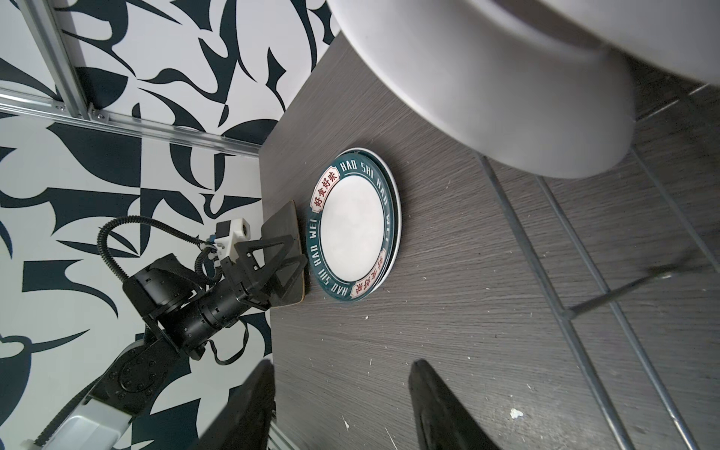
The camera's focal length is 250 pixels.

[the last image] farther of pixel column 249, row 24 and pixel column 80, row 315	Pixel column 80, row 315
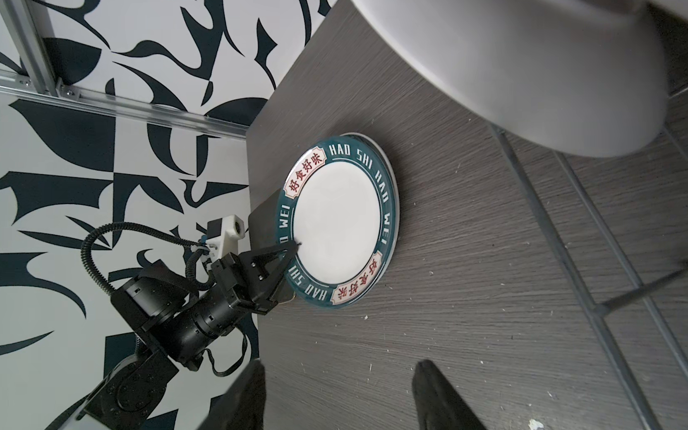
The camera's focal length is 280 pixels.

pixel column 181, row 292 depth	36.0 cm
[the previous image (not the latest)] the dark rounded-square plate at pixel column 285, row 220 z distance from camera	55.8 cm
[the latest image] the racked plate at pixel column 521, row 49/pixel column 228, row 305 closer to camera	The racked plate at pixel column 521, row 49
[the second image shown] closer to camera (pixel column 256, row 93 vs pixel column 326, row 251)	Pixel column 326, row 251
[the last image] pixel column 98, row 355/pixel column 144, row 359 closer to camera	Pixel column 144, row 359
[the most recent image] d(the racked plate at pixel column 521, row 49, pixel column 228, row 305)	35.3 cm
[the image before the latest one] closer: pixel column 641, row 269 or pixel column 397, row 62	Pixel column 397, row 62
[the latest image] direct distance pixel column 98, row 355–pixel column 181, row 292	36.6 cm
